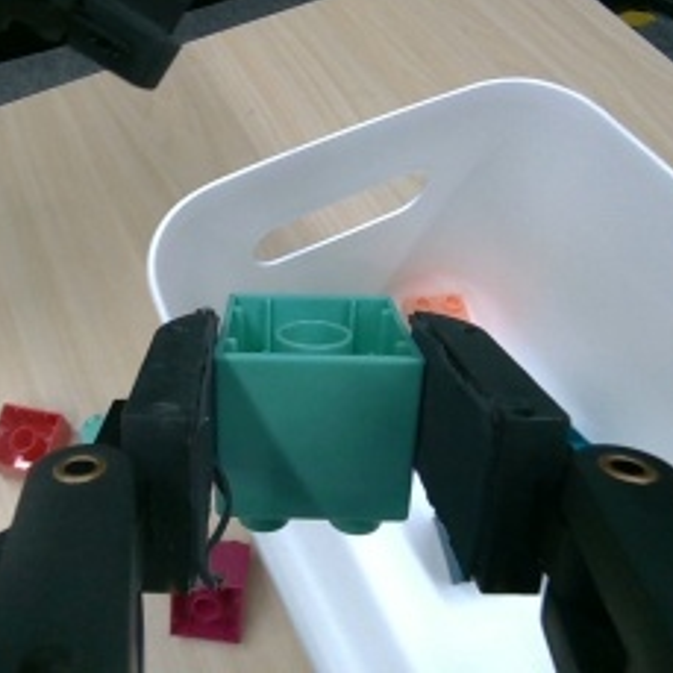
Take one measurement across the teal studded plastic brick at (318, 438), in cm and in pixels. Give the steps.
Physical size ≈ 3.3 cm
Edge pixels: (318, 295), (318, 518)
Apparent size = 518 − 295 = 223 px
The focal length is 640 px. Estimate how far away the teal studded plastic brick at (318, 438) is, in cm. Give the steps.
Distance from the camera = focal length × physical size / apparent size = 640 × 3.3 / 223 = 9.5 cm
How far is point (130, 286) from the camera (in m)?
0.378
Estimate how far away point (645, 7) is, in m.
1.451
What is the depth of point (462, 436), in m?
0.074
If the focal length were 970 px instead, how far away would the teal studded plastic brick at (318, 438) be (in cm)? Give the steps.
Distance from the camera = focal length × physical size / apparent size = 970 × 3.3 / 223 = 14.4 cm
